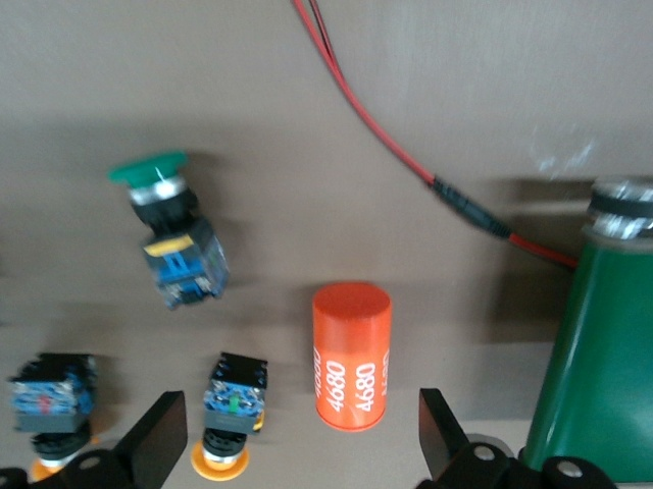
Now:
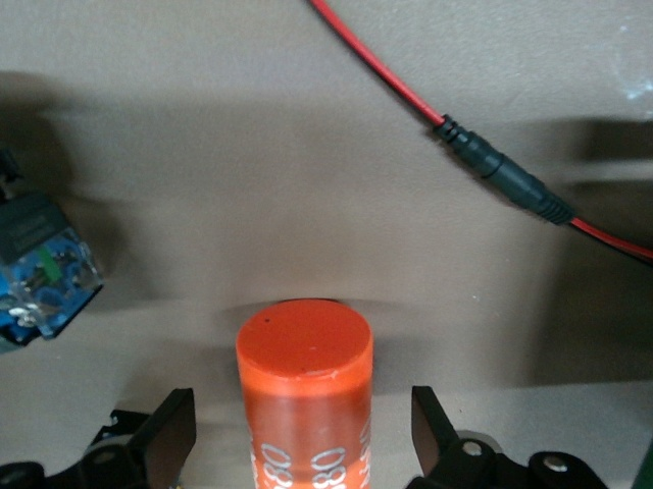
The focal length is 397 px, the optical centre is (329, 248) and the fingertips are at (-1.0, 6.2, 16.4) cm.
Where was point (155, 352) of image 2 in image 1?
[253, 314]
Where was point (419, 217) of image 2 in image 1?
[419, 234]
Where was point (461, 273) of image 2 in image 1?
[444, 268]
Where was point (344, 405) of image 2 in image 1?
[375, 339]
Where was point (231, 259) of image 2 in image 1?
[306, 256]
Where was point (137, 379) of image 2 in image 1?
[239, 332]
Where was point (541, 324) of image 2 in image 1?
[494, 301]
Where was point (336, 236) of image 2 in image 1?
[370, 244]
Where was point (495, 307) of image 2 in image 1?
[465, 289]
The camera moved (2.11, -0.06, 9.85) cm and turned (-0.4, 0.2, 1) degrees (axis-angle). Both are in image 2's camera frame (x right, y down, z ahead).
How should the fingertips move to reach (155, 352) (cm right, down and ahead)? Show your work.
Same point in image 1: (253, 314)
Lens distortion: small
Corrected for the turn = (253, 314) rotated by (0.4, -0.2, -1) degrees = (253, 313)
Disparity in x = 253 - 155 = 98 px
Pixels from centre = 253 - 329 = -76 px
Depth = (focal length * move right - pixels from centre * move ahead) / disparity = (397 * 2.11 - (-76) * 9.85) / 98 = (837.67 - (-748.6)) / 98 = 1586.27 / 98 = 16.2 cm
Right of the camera = (x - centre x) * depth / focal length = (155 - 329) * 16.2 / 397 = -7.1 cm
Down from the camera = (y - centre y) * depth / focal length = (352 - 248) * 16.2 / 397 = 4.2 cm
From the fingertips = (right, down, depth) - fingertips = (-7.1, 4.2, 16.2) - (-1.0, 6.2, 16.4) = (-6.1, -2.0, -0.2) cm
Between the fingers? no
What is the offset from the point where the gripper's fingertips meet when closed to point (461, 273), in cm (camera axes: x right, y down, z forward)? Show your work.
Same point in image 1: (444, 268)
Lens distortion: small
Corrected for the turn = (444, 268) rotated by (0.4, -0.2, -1) degrees = (443, 263)
Disparity in x = 443 - 461 = -18 px
Pixels from centre = 443 - 329 = 114 px
Depth = (focal length * move right - pixels from centre * move ahead) / disparity = (397 * 2.11 - 114 * 9.85) / (-18) = (837.67 - 1122.9) / (-18) = -285.23 / (-18) = 15.8 cm
Right of the camera = (x - centre x) * depth / focal length = (461 - 329) * 15.8 / 397 = 5.3 cm
Down from the camera = (y - centre y) * depth / focal length = (273 - 248) * 15.8 / 397 = 1.0 cm
From the fingertips = (right, down, depth) - fingertips = (5.3, 1.0, 15.8) - (-1.0, 6.2, 16.4) = (6.3, -5.2, -0.6) cm
Between the fingers? no
